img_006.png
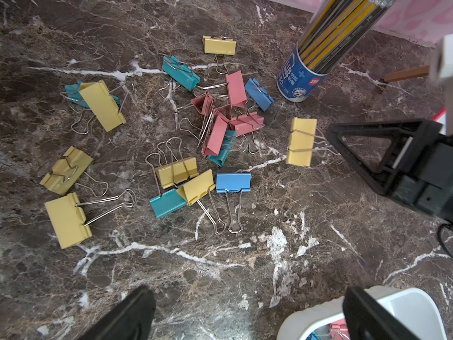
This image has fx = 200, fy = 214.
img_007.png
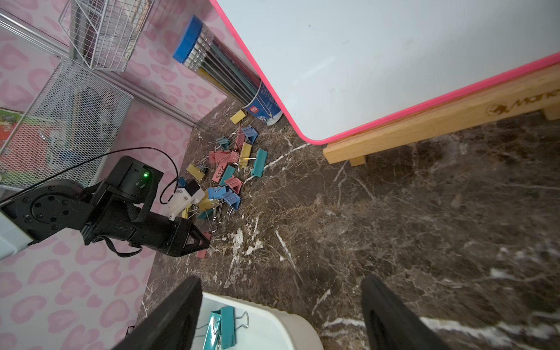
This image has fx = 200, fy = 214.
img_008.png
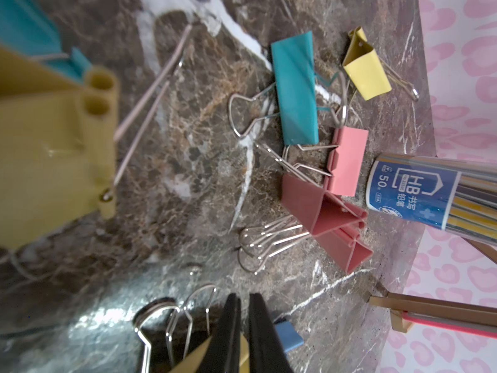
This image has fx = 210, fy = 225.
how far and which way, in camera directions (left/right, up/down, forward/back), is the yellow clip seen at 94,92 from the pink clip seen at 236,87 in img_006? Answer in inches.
left 6.0 in, down 1.8 in and back 3.7 in
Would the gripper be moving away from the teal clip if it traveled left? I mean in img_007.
no
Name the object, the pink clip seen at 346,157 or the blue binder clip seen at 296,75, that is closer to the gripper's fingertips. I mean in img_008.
the blue binder clip
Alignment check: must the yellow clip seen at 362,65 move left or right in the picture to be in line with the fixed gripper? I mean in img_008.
left
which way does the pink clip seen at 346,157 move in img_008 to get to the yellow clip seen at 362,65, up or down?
up
